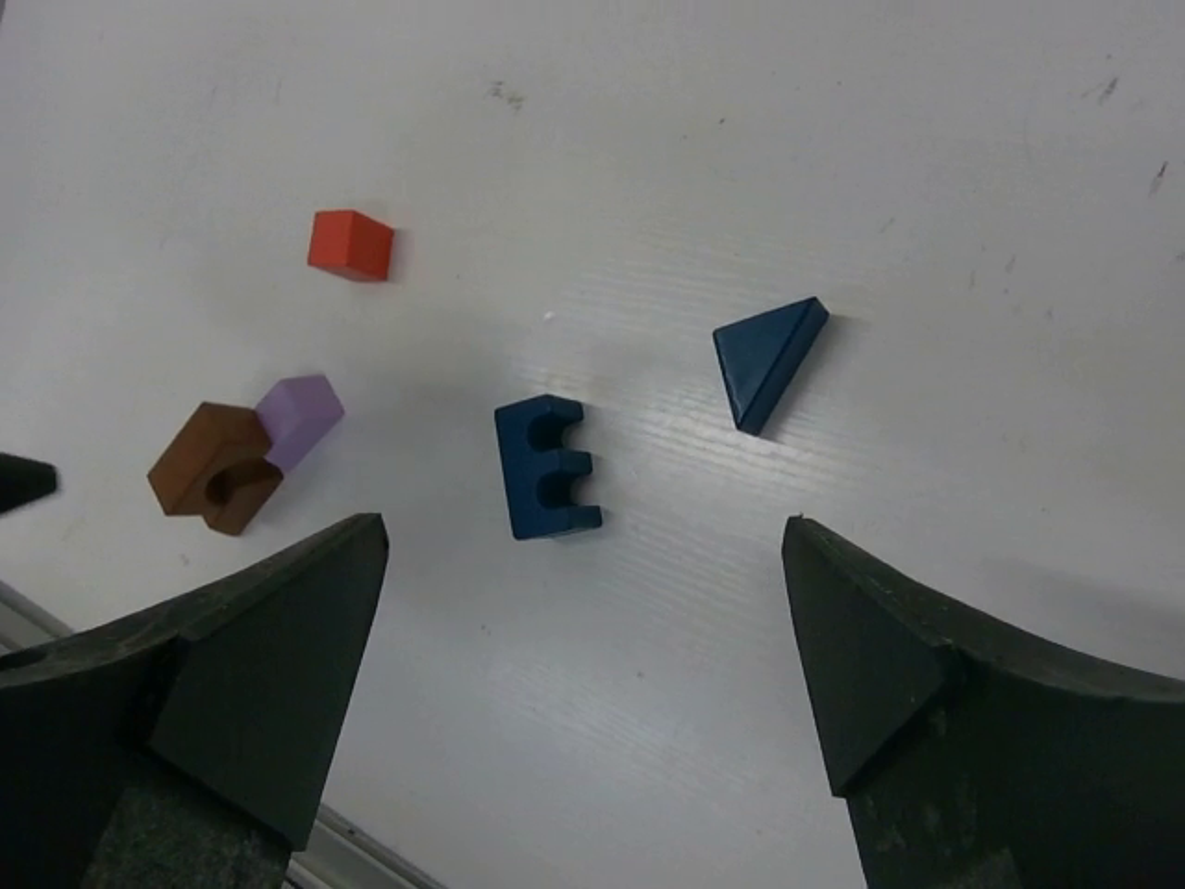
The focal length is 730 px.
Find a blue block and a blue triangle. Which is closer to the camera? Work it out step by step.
Blue block: pixel (541, 471), depth: about 30.7 cm
Blue triangle: pixel (763, 350), depth: about 27.0 cm
Compare the depths: 27.0 < 30.7
Closer to the camera: blue triangle
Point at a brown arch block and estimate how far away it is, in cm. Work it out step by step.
Pixel: (215, 476)
Edges: (187, 514), (258, 419)
Apparent span = sqrt((258 - 187)^2 + (514 - 419)^2) = 119 px
Physical span: about 6.3 cm
Distance = focal length * physical span / apparent span = 730 * 6.3 / 119 = 38.6 cm
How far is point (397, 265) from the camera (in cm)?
39.1
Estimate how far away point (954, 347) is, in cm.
26.7
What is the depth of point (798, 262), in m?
0.29
